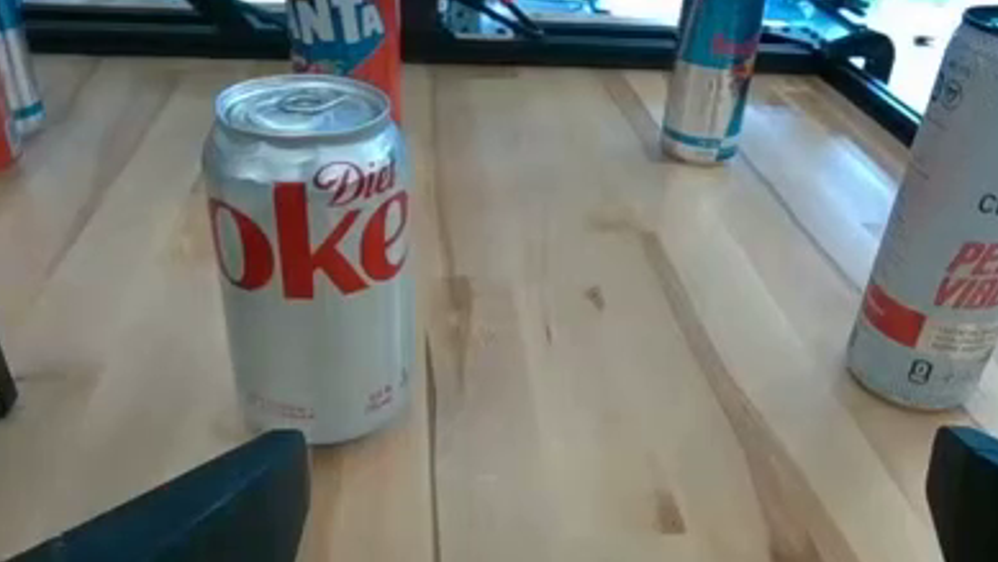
1. What's the fingertip-to-target distance if the target is the Diet Coke can at column 306, row 152?
18 centimeters
